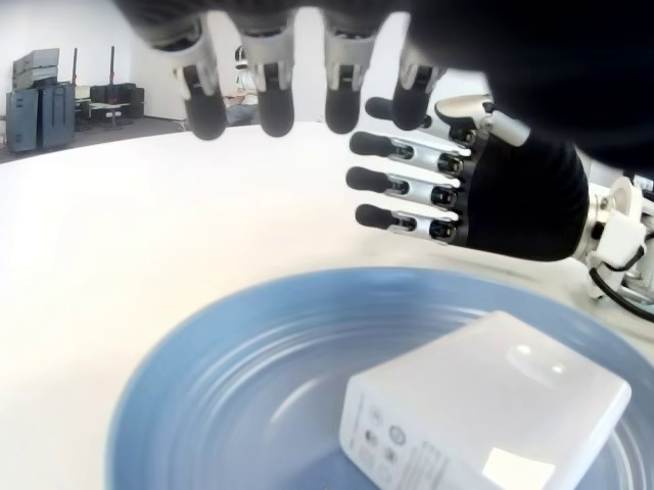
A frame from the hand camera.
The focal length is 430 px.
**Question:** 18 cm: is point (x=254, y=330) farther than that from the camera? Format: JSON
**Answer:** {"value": false}

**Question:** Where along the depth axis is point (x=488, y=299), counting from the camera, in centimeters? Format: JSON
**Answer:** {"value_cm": 16.9}

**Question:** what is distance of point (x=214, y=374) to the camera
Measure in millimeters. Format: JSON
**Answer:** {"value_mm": 119}

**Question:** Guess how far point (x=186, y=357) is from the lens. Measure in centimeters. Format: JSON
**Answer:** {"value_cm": 11.6}

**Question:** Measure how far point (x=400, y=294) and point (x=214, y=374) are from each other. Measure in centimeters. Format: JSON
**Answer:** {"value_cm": 8.2}

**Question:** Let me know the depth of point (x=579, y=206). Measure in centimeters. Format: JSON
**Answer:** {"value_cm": 15.9}

